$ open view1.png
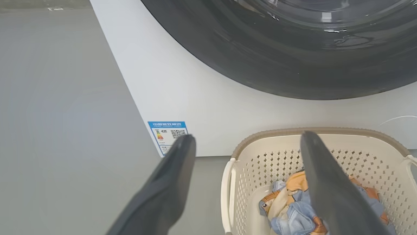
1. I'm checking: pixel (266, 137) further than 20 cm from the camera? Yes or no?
Yes.
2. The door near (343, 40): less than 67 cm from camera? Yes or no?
Yes.
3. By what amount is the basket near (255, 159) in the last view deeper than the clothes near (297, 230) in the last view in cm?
8.9 cm.
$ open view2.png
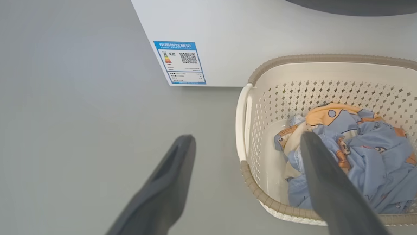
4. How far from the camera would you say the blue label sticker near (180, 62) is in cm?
45.1 cm.
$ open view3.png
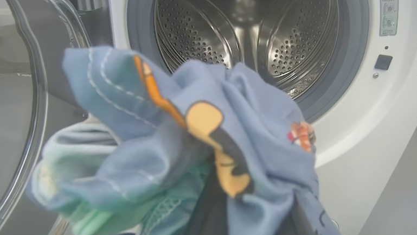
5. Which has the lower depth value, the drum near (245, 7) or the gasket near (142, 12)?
The gasket.
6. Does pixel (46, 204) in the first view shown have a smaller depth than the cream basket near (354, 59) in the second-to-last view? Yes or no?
No.
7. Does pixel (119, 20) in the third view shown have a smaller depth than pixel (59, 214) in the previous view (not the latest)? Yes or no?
Yes.
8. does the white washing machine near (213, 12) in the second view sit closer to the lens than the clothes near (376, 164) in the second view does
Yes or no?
No.
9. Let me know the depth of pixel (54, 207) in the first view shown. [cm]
54.9 cm.
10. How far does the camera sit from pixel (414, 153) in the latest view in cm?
91.3 cm.
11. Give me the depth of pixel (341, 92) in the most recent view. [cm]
37.8 cm.
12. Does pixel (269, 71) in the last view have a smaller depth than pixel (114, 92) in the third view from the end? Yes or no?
Yes.
